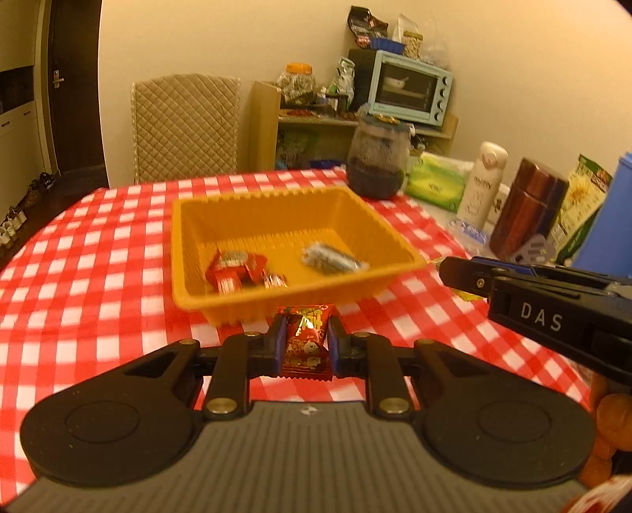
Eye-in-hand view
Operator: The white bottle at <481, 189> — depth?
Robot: 50.4 cm
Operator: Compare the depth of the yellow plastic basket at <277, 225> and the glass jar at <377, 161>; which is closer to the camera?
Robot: the yellow plastic basket
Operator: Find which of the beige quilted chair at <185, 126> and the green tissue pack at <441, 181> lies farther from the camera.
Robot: the beige quilted chair
